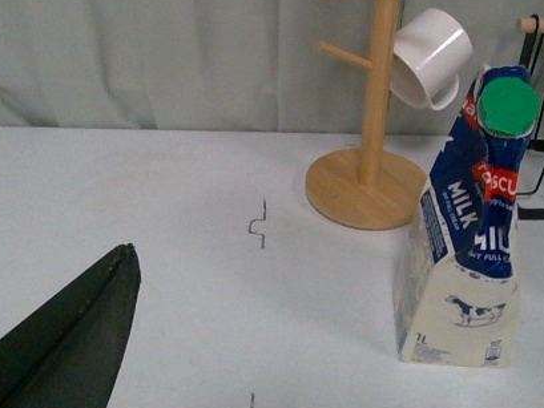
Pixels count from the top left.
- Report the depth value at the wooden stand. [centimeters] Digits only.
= 53
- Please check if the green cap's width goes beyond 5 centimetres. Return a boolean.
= False
